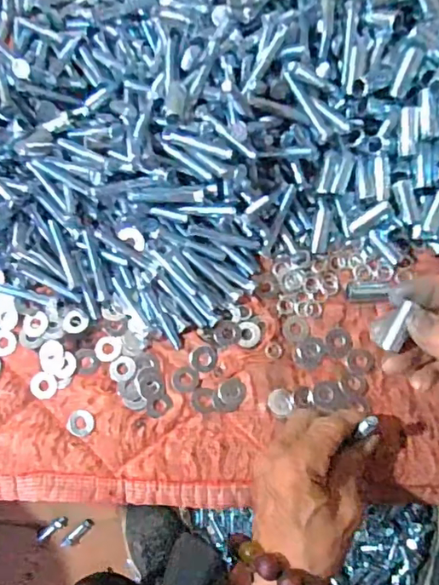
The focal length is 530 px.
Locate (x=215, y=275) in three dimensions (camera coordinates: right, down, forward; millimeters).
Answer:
(-4, -11, 433)

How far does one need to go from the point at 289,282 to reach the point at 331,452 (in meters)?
0.148

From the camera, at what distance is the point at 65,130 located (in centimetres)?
44.5

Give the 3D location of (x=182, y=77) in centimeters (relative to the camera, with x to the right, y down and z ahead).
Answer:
(-3.0, -16.1, 44.0)

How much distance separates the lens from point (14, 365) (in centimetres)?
42.4

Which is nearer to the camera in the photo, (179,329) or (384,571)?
(179,329)

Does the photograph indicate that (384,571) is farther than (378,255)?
Yes

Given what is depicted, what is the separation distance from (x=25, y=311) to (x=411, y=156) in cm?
32.4

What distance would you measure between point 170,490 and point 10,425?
141mm

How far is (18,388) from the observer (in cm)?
41.6

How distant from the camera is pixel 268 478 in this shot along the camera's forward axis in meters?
0.349

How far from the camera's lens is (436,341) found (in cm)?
33.3

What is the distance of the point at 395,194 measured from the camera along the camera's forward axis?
1.436 feet

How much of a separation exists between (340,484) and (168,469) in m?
0.131

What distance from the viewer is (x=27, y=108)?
44.8 cm

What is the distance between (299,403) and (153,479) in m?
0.131

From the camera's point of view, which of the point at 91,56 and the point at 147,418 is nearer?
the point at 147,418

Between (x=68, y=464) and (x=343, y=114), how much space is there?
1.124 ft

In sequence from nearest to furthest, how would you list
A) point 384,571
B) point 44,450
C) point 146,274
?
point 44,450, point 146,274, point 384,571

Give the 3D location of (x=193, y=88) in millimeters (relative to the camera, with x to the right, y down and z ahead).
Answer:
(-22, -149, 429)

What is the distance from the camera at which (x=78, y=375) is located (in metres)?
0.423

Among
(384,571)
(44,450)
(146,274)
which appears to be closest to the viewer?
(44,450)

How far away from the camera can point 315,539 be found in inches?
12.94
